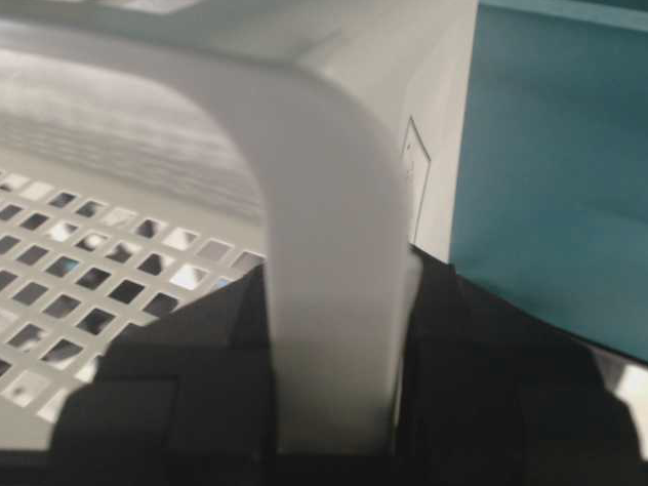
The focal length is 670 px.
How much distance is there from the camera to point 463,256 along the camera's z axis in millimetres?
647

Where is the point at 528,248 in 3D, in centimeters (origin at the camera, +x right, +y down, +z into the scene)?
(18.2, 0.5, 59.4)

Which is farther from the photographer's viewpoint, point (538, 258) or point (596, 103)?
point (538, 258)

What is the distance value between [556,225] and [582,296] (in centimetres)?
7.1

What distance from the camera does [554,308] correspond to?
1.990 feet

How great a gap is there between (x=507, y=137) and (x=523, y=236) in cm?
9.3

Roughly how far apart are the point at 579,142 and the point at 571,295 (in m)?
0.146

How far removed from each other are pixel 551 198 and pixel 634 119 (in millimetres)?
96

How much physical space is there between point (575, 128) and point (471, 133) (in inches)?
3.54

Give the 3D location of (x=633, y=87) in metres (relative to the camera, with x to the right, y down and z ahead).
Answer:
(0.218, -0.110, 0.472)

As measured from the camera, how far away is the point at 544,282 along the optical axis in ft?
1.972

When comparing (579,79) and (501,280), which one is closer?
(579,79)

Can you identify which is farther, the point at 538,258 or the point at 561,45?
the point at 538,258

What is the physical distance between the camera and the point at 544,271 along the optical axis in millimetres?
595

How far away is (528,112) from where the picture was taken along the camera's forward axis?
0.530 m

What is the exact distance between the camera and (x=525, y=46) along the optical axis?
19.96 inches

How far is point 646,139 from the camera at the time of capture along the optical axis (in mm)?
484

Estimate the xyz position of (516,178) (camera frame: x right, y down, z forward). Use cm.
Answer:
(16.3, -5.4, 56.7)

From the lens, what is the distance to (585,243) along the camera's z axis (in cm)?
55.6

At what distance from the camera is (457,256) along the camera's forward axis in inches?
25.64
